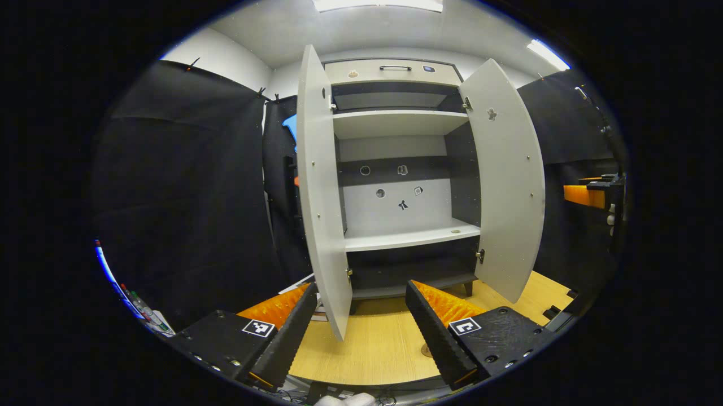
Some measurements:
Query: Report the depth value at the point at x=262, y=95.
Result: ~817 mm
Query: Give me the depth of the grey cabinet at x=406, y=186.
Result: ~746 mm
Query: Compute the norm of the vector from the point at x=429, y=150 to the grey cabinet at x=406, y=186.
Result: ~219 mm
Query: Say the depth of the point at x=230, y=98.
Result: ~586 mm
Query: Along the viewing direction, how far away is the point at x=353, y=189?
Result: ~749 mm
